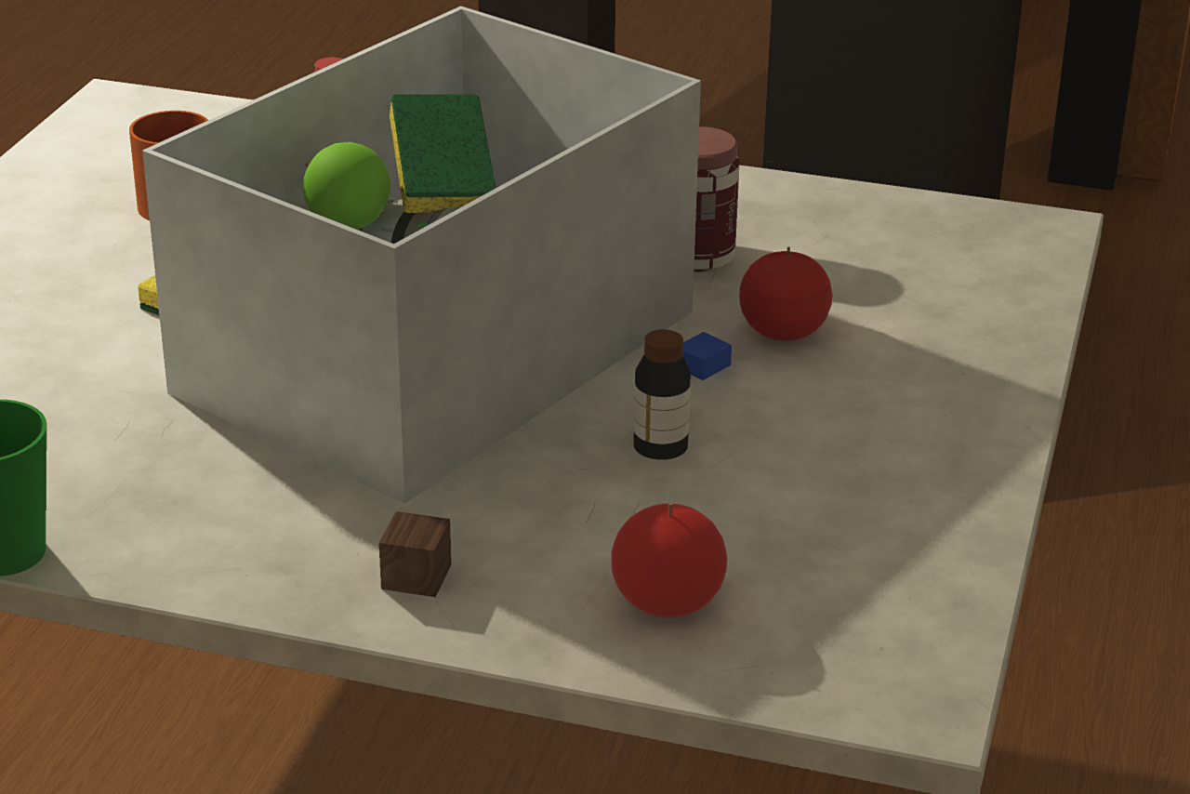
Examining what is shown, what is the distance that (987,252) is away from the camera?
2101 mm

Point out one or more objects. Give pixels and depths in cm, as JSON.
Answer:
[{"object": "bottle", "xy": [662, 397], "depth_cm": 176.6}, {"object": "block", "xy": [415, 554], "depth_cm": 162.3}]

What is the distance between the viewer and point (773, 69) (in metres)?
2.786

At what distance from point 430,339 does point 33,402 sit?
376 millimetres

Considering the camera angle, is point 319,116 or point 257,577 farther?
point 319,116

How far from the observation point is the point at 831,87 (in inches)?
109.32

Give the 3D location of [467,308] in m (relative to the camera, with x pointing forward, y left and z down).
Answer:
(1.722, 0.097, -0.067)

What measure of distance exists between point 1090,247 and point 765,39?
2.444 m

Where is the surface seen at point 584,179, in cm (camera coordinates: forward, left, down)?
(179.3, 0.8, -17.1)

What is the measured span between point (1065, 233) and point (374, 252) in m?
0.779

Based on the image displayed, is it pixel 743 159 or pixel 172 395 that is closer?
pixel 172 395

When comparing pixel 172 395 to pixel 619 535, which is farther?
pixel 172 395

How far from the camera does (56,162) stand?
2243 millimetres

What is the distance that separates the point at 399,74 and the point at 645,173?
0.842ft

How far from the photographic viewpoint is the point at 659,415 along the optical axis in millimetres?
1775

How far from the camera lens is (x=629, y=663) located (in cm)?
157.6

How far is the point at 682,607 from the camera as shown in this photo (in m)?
1.591

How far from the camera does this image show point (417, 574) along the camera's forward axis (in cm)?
163.2
